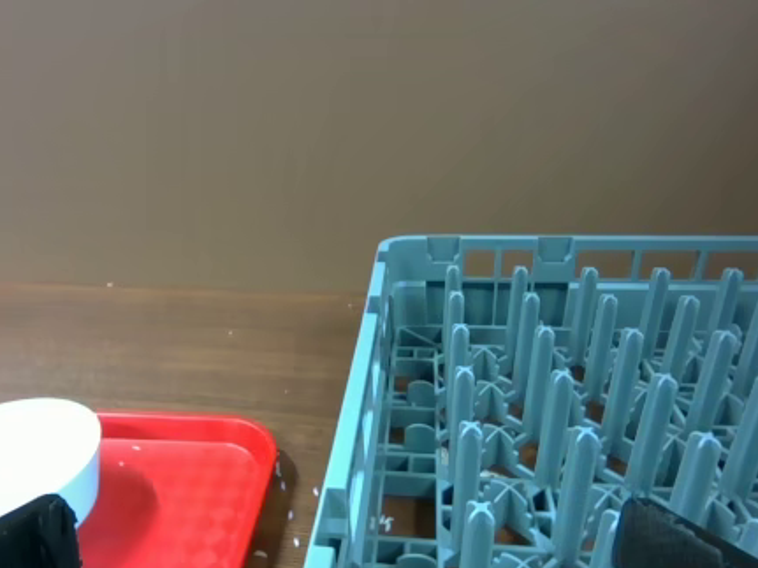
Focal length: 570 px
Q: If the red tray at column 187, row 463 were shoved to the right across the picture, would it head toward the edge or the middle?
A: The middle.
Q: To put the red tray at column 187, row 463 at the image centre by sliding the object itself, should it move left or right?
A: Right.
